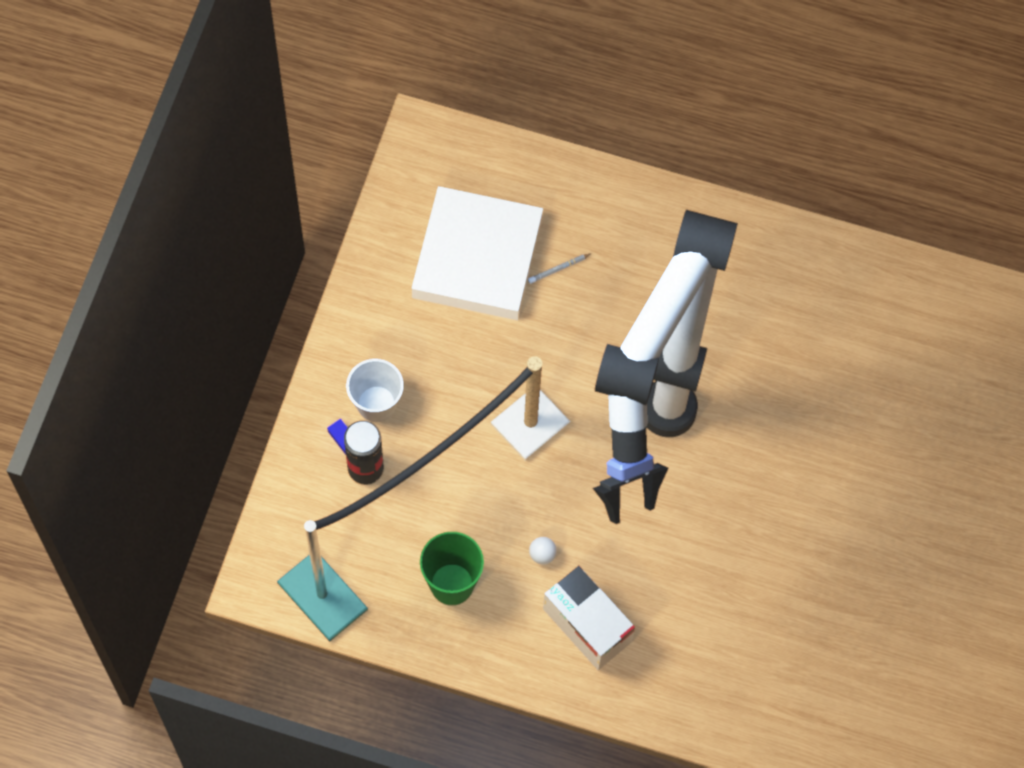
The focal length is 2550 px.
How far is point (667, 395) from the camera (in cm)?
364.3
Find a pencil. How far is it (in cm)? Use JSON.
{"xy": [557, 268], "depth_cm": 383.8}
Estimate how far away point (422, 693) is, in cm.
438.1
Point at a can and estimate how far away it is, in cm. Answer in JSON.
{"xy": [364, 452], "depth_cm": 359.2}
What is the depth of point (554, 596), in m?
3.576
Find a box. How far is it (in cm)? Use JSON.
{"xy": [477, 253], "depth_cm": 381.3}
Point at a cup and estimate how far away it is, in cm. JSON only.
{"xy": [451, 566], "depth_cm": 366.8}
